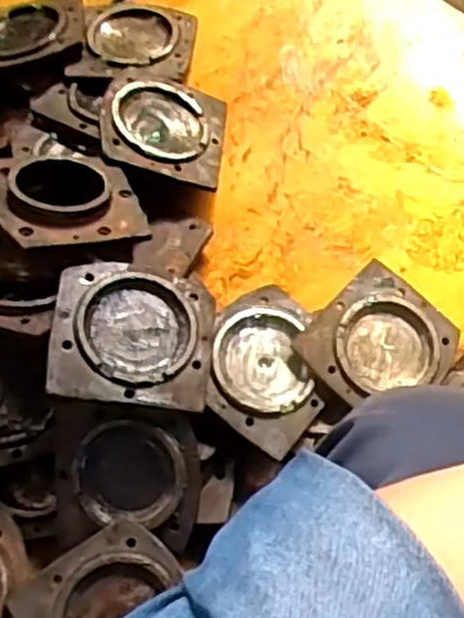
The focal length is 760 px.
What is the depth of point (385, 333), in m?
0.862
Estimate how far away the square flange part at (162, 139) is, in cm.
99.1
